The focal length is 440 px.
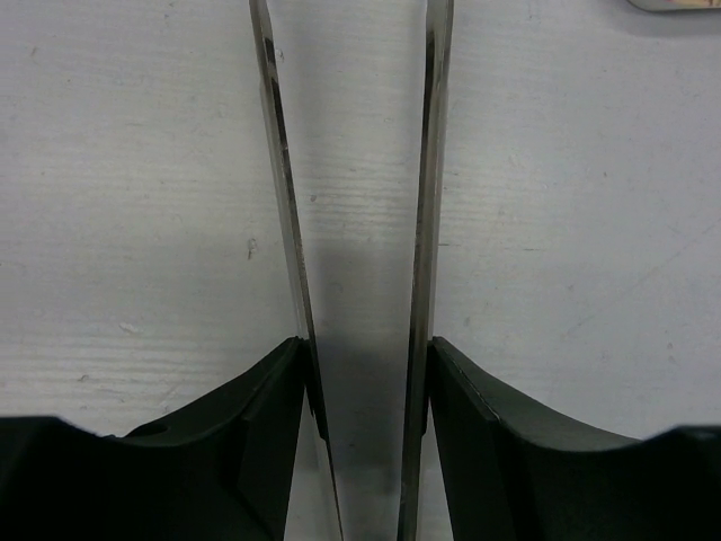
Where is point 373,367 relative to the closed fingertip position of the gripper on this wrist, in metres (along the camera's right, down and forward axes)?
(0.003, 0.014, 0.007)

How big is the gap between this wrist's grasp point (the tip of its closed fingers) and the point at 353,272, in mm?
21

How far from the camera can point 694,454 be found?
34 mm

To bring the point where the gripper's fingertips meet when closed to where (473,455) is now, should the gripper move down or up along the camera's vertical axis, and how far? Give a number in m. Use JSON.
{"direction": "down", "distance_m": 0.018}

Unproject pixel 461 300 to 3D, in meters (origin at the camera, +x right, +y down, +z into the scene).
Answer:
(0.033, 0.008, 0.158)

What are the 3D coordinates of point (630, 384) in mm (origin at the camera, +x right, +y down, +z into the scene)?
(97, 40, 164)

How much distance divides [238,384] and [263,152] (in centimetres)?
8.5

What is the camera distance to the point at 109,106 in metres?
0.147

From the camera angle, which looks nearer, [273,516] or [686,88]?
[273,516]

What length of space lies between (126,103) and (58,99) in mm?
22

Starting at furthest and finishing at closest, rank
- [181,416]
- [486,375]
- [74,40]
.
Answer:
[74,40] > [486,375] > [181,416]

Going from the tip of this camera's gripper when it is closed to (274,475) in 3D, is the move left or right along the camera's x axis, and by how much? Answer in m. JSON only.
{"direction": "left", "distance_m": 0.020}

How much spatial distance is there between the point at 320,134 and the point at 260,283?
2.17 inches

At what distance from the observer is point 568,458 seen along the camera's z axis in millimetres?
47

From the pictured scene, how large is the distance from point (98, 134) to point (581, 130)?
0.552 feet

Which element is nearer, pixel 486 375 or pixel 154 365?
pixel 486 375

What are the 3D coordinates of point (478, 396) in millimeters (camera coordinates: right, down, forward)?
(23, 25, 94)

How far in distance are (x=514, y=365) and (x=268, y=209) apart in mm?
104

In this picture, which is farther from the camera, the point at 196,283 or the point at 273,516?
the point at 196,283

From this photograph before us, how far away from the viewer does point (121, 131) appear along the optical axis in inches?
5.82

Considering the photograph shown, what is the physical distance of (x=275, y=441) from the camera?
0.102 m

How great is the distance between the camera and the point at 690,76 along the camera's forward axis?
161 millimetres

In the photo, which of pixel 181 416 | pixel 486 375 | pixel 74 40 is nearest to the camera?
pixel 181 416

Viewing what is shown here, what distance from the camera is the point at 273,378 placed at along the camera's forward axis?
104mm

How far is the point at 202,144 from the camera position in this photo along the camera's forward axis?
0.491ft

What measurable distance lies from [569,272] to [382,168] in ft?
0.253

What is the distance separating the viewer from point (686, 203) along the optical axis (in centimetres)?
16.2
